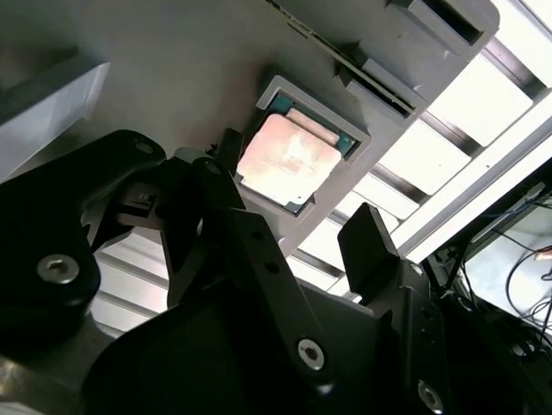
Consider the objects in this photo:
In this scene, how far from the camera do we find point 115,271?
0.256 metres

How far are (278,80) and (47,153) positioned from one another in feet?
0.443

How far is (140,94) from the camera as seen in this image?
0.173 m

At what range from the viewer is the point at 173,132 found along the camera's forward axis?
185mm

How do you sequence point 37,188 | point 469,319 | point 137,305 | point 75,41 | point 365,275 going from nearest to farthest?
point 37,188, point 469,319, point 365,275, point 75,41, point 137,305

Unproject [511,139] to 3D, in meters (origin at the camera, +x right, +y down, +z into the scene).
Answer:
(0.130, -0.038, 0.194)

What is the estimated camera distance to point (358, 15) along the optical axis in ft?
0.499

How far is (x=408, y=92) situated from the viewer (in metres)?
0.149

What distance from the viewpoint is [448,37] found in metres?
0.136

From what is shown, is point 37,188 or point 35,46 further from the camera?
point 35,46

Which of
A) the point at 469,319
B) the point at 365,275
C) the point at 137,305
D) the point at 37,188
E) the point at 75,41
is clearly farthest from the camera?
the point at 137,305

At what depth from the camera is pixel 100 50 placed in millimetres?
161

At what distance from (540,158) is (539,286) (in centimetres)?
140.4

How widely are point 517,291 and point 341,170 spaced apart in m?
1.451

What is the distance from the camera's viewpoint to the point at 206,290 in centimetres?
7.8

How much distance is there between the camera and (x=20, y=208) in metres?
0.068

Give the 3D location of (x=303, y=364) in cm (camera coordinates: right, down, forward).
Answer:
(0.5, 2.7, 6.1)

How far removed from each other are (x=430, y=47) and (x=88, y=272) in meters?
0.165

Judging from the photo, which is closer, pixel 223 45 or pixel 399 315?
pixel 399 315

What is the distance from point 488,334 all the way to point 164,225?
99 millimetres

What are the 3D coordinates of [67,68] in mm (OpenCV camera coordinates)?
(-88, -59, 147)

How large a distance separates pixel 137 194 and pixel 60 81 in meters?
0.076

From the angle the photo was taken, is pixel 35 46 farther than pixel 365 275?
Yes
